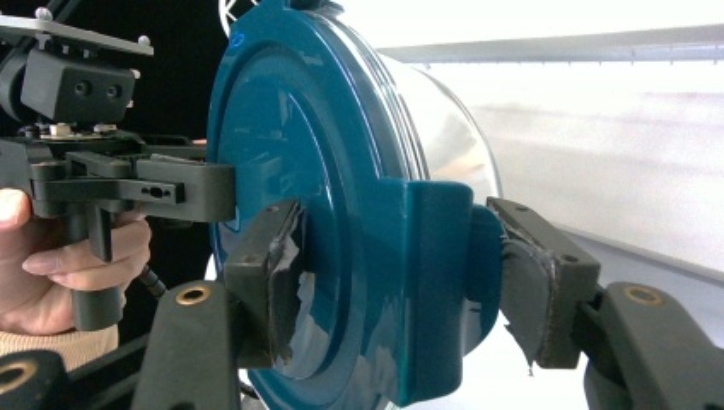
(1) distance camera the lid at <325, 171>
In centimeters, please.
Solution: 8.7
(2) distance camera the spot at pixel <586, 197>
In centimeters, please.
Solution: 28.3
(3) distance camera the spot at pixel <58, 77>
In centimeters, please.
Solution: 17.2
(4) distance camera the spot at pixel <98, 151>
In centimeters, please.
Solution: 18.9
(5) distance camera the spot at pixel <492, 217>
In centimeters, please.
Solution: 8.3
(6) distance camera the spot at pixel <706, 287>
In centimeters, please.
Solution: 23.1
